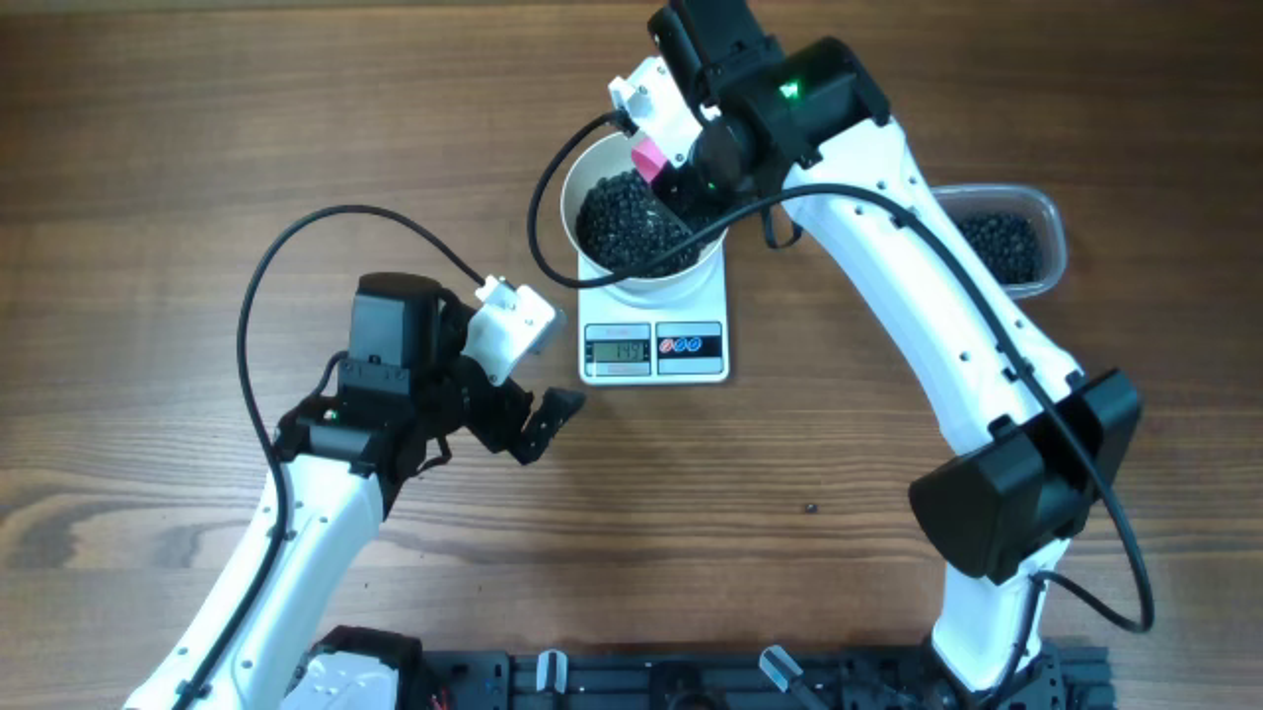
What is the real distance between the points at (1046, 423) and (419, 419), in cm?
39.2
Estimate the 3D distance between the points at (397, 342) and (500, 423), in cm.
14.1
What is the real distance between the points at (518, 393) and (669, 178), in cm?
20.3
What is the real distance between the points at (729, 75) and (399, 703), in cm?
51.4
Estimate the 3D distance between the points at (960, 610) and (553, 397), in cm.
33.6
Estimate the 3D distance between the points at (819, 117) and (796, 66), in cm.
3.5
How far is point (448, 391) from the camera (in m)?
0.677
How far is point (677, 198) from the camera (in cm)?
66.6
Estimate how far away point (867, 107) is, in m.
0.487
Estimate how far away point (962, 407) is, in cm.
45.2
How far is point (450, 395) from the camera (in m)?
0.677
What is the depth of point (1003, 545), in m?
0.475
